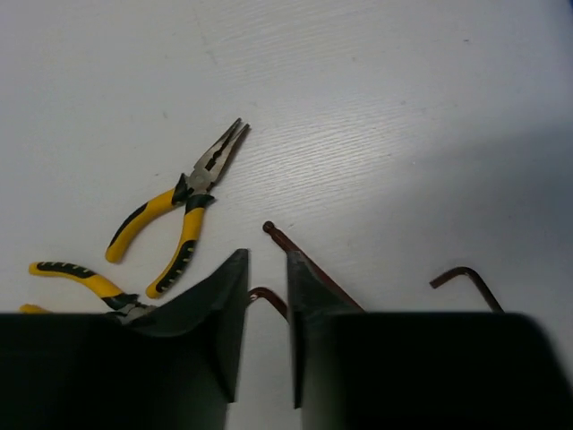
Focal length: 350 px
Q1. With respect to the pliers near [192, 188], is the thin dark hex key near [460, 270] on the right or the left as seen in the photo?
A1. Right.

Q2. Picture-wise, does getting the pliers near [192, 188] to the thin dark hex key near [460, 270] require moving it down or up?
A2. Down.

